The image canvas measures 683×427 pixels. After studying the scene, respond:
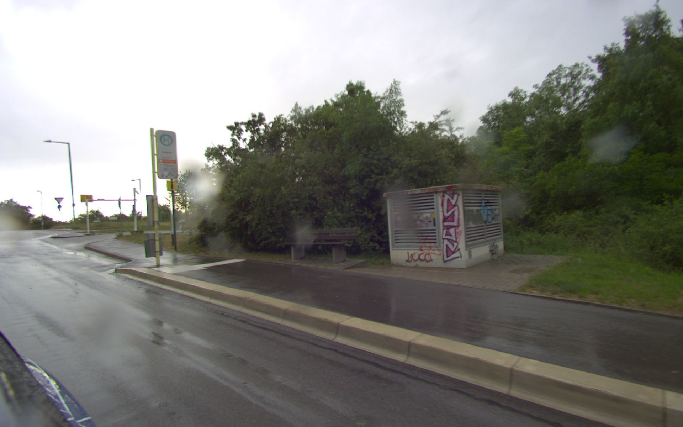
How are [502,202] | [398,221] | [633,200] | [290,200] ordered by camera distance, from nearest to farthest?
[398,221], [502,202], [290,200], [633,200]

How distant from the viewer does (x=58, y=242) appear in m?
19.0

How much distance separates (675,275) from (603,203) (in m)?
10.0

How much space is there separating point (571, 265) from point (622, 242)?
17.2ft

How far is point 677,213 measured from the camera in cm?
1137

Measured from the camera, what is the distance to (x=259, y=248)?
11.5 meters

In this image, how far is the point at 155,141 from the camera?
32.0ft

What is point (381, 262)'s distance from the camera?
885 cm

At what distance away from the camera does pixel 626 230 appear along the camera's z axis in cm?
1166

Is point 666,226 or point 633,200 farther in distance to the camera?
point 633,200

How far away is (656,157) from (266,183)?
15213 millimetres

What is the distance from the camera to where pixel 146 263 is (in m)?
9.87

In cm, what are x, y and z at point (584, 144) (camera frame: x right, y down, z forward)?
(1301, -345, 1861)

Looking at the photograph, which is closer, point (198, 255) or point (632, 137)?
point (198, 255)

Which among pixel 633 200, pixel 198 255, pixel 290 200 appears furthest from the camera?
pixel 633 200

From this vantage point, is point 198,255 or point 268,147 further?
point 268,147

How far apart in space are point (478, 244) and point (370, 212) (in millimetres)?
3384

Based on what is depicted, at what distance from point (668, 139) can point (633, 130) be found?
10.1ft

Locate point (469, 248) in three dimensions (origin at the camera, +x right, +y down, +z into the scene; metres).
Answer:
(3.00, 0.79, 8.01)

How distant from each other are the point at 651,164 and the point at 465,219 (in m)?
11.2

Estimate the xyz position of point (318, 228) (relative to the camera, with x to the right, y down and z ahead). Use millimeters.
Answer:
(-510, 452, 10370)

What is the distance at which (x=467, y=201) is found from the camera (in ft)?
26.7

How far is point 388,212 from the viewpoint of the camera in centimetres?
1094
